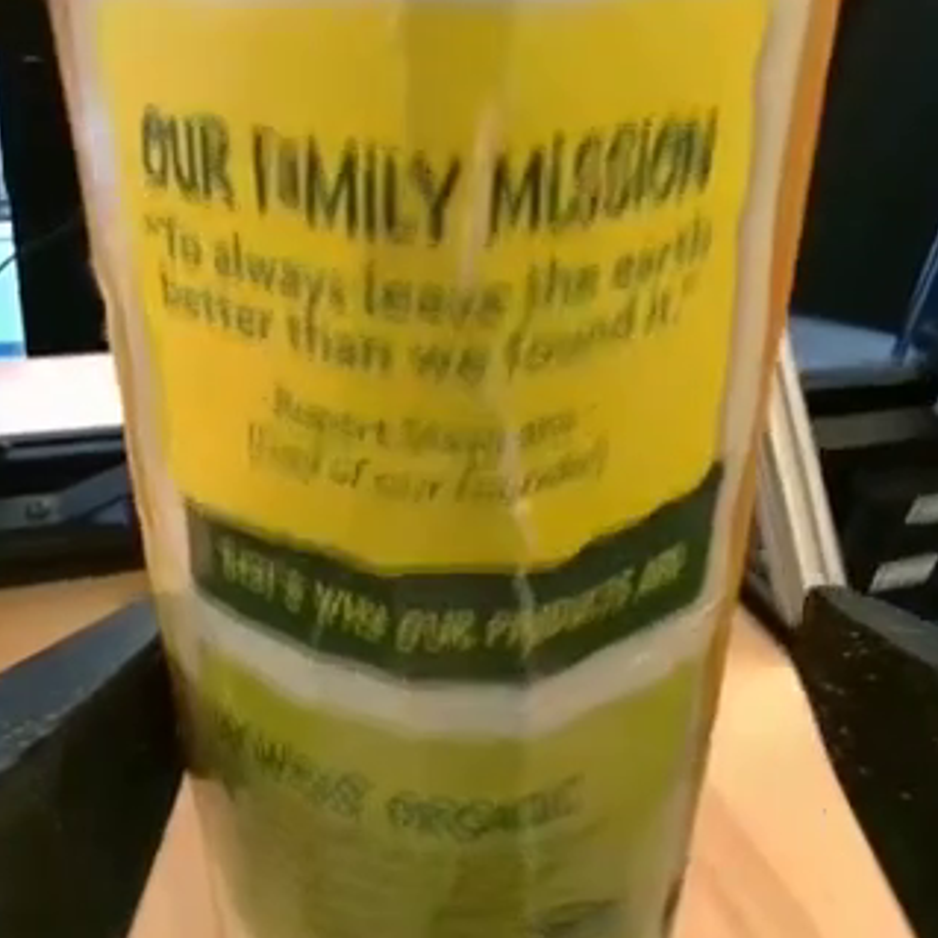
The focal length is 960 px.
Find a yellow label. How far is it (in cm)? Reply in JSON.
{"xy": [433, 180], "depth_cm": 5.8}
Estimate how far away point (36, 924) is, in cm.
7.0
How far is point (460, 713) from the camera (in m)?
0.076
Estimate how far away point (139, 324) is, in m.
0.073
